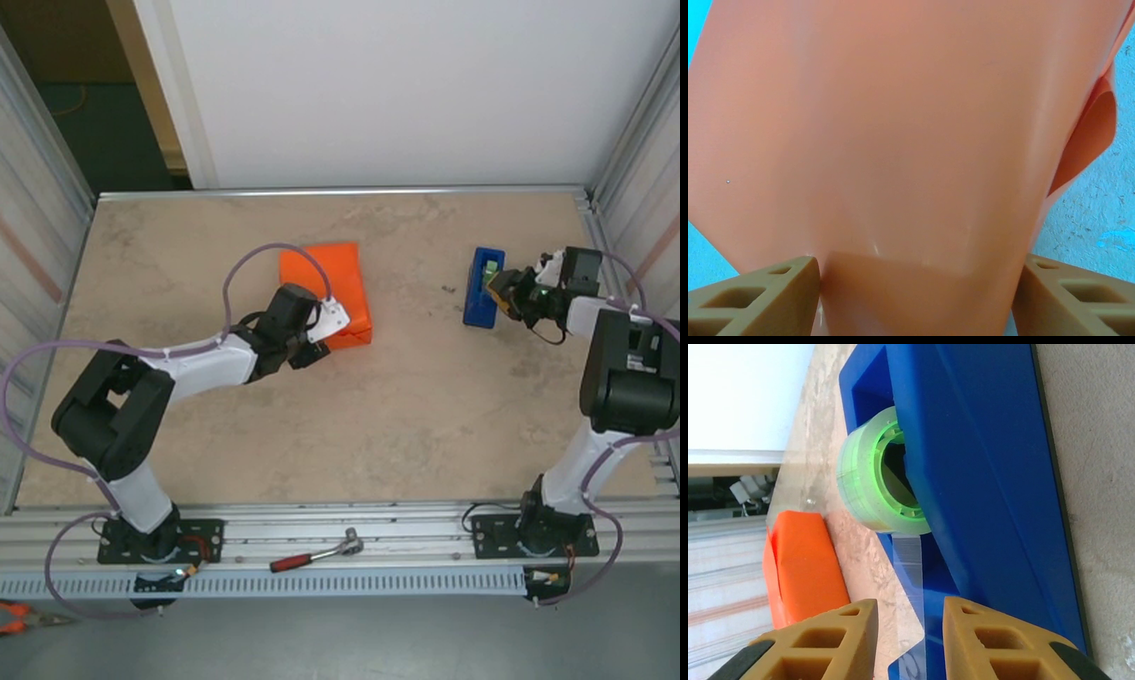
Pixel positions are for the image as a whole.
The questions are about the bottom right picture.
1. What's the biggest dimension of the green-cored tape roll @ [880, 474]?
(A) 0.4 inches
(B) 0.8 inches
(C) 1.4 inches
(C)
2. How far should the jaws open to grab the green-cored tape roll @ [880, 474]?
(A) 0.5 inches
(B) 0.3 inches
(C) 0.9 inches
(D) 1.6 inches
(C)
